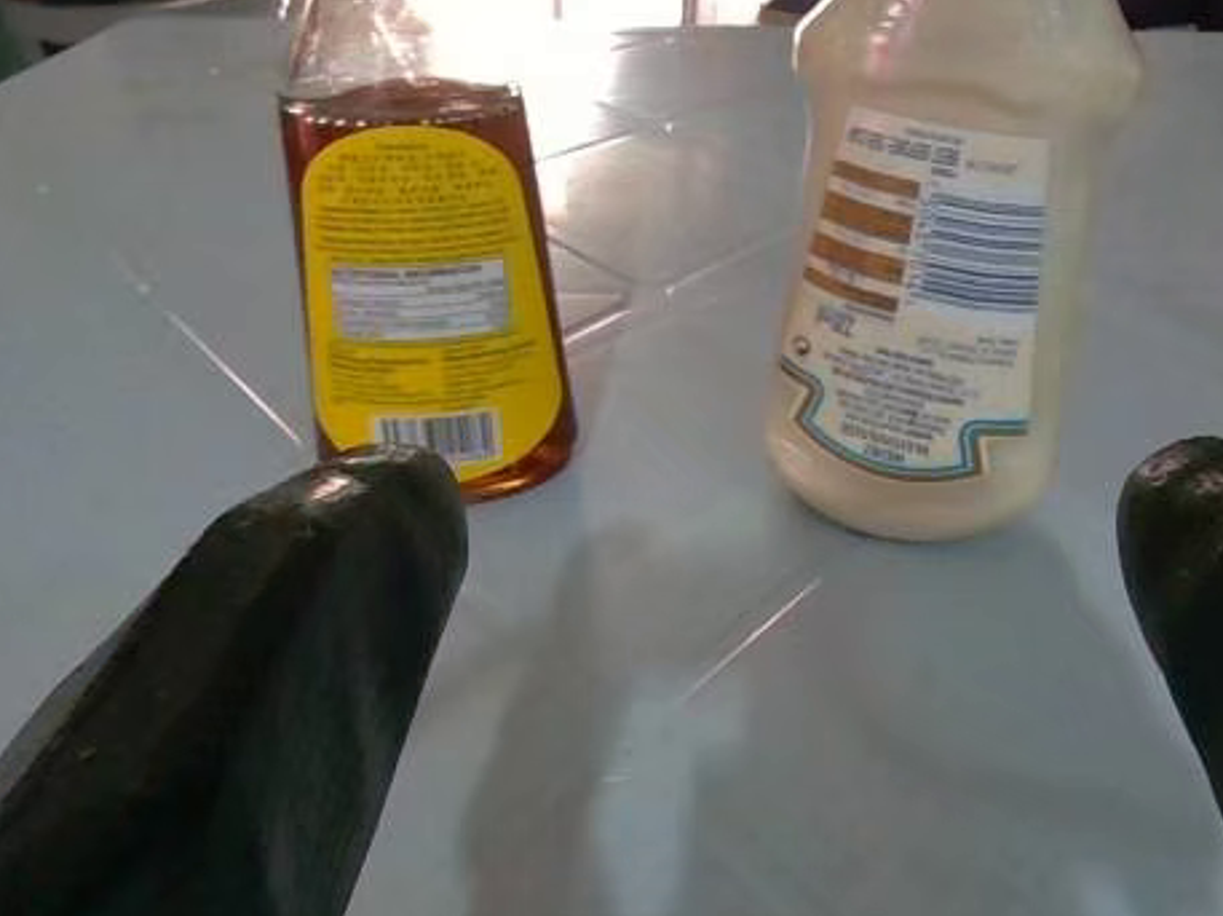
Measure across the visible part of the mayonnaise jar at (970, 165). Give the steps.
Real span ~ 5.1 cm
Edges: (807, 154), (1098, 174)
Span in the image = sqrt((1098 - 807)**2 + (174 - 154)**2) = 292 px
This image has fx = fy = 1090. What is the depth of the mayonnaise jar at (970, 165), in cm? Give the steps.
Depth = focal length * real span / span in the image = 1090 * 5.1 / 292 = 19.0 cm
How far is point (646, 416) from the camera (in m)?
0.28
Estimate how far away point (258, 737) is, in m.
0.06
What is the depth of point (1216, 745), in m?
0.09
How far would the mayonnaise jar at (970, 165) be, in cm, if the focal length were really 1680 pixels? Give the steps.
Depth = focal length * real span / span in the image = 1680 * 5.1 / 292 = 29.3 cm
